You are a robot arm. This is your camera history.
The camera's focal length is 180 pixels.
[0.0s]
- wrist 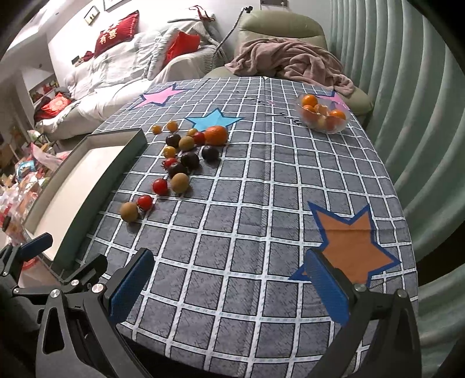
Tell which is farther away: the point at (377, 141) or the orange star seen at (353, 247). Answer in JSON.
{"estimate": "point at (377, 141)"}

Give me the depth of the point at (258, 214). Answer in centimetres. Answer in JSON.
{"estimate_cm": 22.1}

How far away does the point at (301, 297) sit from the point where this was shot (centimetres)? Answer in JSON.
{"estimate_cm": 15.3}

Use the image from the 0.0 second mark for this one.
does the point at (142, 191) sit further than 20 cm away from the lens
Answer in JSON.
{"estimate": true}

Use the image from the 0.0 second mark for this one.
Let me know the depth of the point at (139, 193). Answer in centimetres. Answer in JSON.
{"estimate_cm": 26.2}

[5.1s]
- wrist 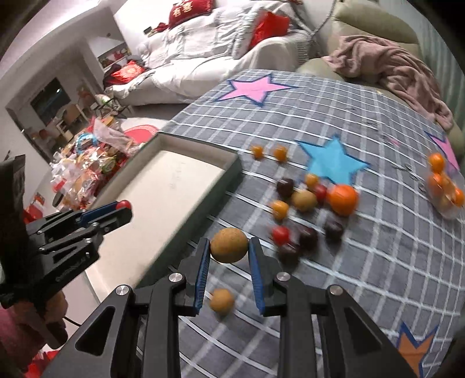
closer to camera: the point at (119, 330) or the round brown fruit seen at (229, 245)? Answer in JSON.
{"estimate": "point at (119, 330)"}

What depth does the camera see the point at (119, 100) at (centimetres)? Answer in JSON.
{"estimate_cm": 202.5}

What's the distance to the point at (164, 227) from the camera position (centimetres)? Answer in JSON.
{"estimate_cm": 24.4}

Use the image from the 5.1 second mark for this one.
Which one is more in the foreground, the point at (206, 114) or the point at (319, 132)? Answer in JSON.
{"estimate": "point at (319, 132)"}

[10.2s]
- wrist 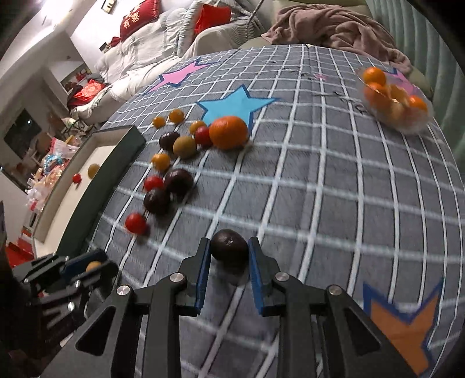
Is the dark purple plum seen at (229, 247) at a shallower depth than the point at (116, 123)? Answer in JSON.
{"estimate": true}

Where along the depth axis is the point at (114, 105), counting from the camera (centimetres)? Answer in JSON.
{"estimate_cm": 139.0}

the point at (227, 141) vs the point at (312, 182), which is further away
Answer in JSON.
{"estimate": "point at (227, 141)"}

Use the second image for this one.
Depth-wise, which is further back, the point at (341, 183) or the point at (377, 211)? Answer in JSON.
{"estimate": "point at (341, 183)"}

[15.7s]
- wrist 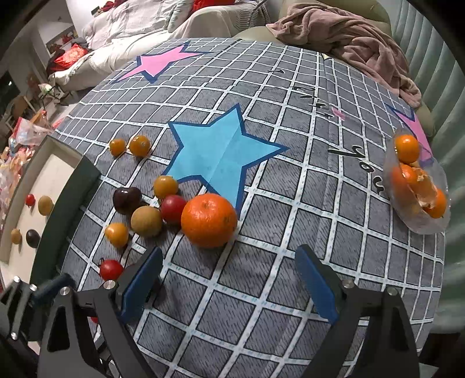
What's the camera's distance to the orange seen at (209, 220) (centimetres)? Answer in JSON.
{"estimate_cm": 11.3}

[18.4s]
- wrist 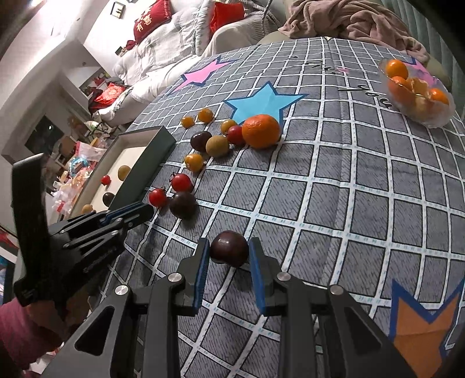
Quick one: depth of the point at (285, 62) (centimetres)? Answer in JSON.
{"estimate_cm": 27.1}

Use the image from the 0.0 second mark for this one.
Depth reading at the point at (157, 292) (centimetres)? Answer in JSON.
{"estimate_cm": 16.7}

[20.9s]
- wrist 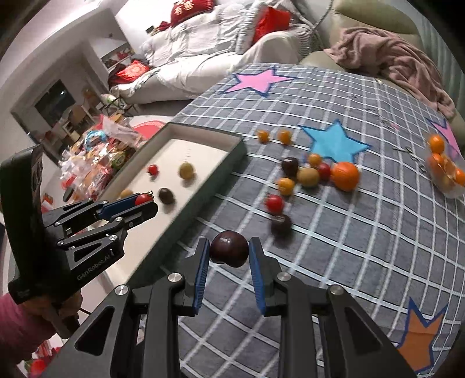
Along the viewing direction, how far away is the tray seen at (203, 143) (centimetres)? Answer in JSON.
{"estimate_cm": 32.6}

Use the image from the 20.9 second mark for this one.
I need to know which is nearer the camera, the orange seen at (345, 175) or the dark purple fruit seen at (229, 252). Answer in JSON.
{"estimate": "dark purple fruit"}

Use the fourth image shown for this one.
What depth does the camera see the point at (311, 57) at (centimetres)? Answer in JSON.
{"estimate_cm": 27.2}

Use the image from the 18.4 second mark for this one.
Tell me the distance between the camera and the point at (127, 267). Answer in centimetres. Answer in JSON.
{"estimate_cm": 18.7}

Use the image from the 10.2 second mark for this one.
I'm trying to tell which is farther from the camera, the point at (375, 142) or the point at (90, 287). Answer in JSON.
{"estimate": "point at (375, 142)"}

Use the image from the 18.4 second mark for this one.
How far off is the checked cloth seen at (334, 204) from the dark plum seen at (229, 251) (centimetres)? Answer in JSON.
{"estimate_cm": 9.0}

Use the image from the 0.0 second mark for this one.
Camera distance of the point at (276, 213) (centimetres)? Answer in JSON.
{"estimate_cm": 22.0}

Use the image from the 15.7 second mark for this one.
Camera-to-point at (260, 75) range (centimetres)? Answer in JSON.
{"estimate_cm": 23.3}

